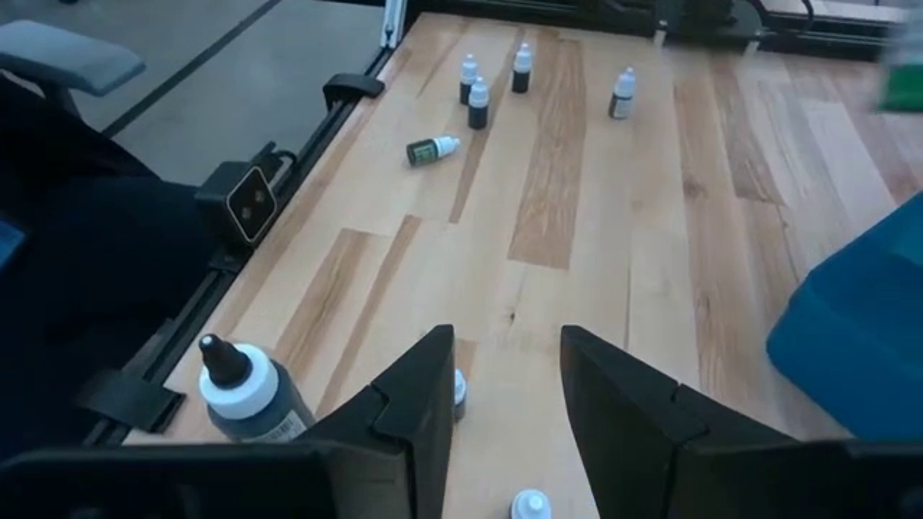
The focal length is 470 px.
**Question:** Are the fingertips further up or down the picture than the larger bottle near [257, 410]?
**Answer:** up

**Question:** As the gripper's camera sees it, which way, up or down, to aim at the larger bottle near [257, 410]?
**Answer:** down

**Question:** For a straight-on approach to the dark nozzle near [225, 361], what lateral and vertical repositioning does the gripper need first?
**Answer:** 10.0 centimeters to the left, 4.1 centimeters down

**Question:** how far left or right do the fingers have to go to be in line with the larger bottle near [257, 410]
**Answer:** 9.3 centimeters to the left

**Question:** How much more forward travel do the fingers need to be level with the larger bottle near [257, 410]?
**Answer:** 5.9 centimeters

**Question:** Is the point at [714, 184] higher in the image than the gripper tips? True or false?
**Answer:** true

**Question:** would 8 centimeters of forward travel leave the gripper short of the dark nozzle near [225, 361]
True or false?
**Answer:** false

